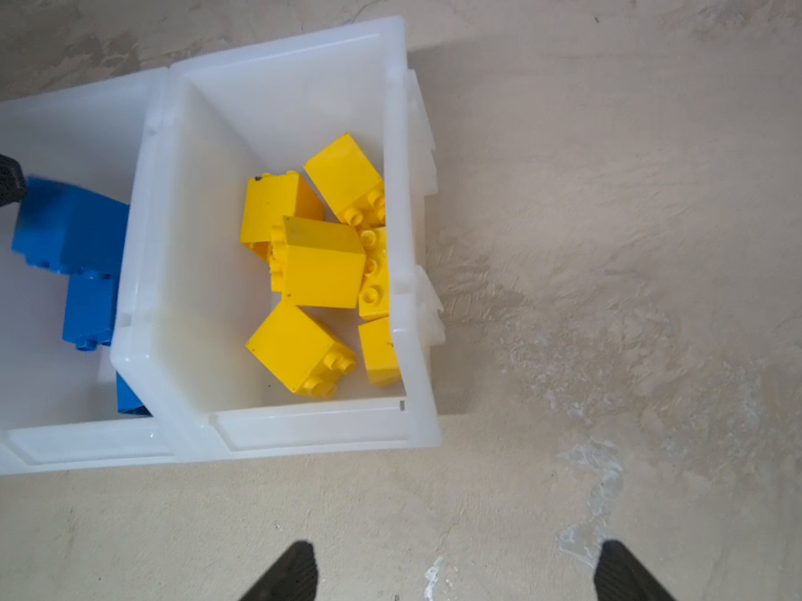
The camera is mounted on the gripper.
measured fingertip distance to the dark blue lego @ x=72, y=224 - 9.8 inches
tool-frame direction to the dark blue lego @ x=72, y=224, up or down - up
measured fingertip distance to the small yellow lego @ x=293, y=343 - 5.7 inches
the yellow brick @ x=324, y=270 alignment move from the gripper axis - 2.6 inches left, 1.1 inches up
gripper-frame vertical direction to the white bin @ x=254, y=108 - up
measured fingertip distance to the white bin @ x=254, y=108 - 8.7 inches
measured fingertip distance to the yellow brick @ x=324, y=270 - 6.0 inches
